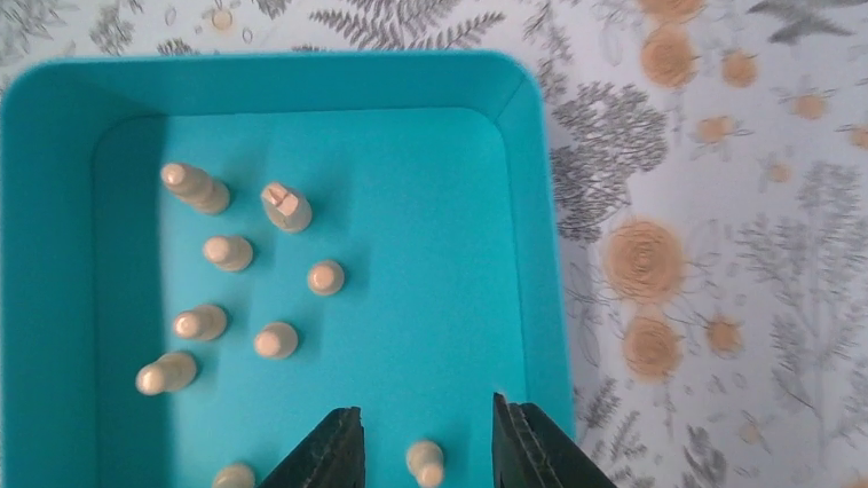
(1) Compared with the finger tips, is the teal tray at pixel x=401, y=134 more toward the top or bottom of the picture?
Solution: top
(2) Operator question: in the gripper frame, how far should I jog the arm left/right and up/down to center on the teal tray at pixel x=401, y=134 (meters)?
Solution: left: 0.019, up: 0.026
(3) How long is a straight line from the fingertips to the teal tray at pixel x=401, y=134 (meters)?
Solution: 0.162
